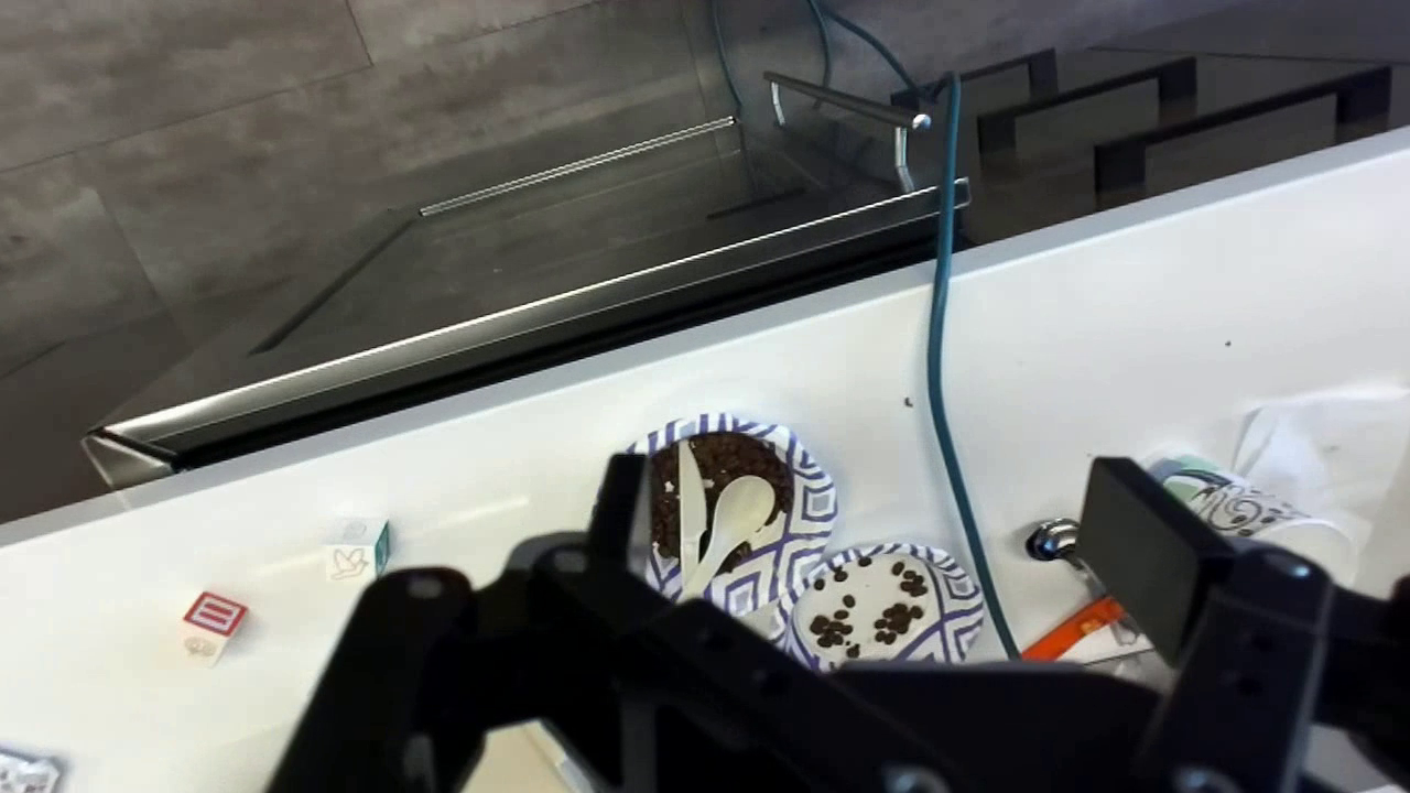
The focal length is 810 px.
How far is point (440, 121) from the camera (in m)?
1.222
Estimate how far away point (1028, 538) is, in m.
0.574
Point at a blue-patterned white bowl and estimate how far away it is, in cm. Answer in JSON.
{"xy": [868, 587], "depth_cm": 57.9}
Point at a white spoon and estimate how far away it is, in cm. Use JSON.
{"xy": [746, 499], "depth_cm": 52.4}
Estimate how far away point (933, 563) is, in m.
0.561
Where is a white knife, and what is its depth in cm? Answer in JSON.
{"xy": [692, 488], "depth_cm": 51.8}
